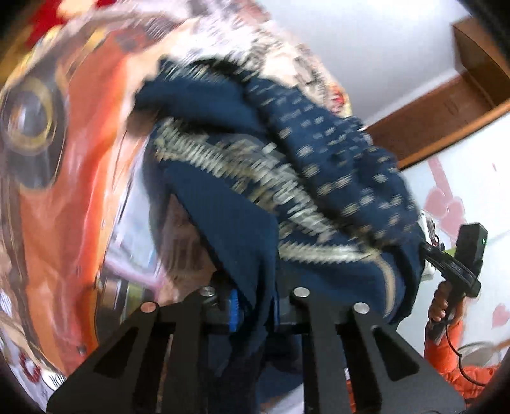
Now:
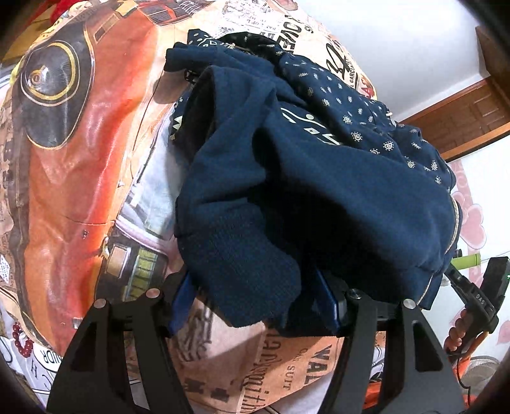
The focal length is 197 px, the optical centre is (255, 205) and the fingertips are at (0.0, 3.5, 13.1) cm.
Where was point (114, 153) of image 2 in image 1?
[96, 193]
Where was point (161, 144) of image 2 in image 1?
[137, 181]
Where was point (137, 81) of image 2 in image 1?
[110, 119]
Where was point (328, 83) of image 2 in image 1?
[293, 108]
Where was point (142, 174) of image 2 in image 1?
[123, 212]
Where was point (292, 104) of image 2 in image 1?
[252, 135]
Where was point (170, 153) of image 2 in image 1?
[146, 190]
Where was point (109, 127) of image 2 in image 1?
[88, 168]
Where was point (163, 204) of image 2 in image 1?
[145, 239]
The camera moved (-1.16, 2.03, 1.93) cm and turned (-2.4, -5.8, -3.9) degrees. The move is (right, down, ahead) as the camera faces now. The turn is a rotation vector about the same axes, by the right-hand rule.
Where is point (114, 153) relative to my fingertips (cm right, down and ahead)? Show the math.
Match in image 1: (96, 193)
Lens distortion: too large to triangulate
Estimated depth: about 14.7 cm
Right of the camera: about -13.5 cm
Down from the camera: about -5.0 cm
From the fingertips = (right, down, depth) - fingertips = (-13.5, -5.0, 14.7) - (0.0, 3.5, 13.1) = (-13.5, -8.5, 1.6) cm
Between the fingers? no
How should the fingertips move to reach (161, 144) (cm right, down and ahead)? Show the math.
Match in image 1: (137, 181)
Lens distortion: too large to triangulate
Estimated depth: about 16.9 cm
Right of the camera: about -9.2 cm
Down from the camera: about -6.0 cm
From the fingertips = (right, down, depth) - fingertips = (-9.2, -6.0, 16.9) - (0.0, 3.5, 13.1) = (-9.2, -9.5, 3.8) cm
Between the fingers? no
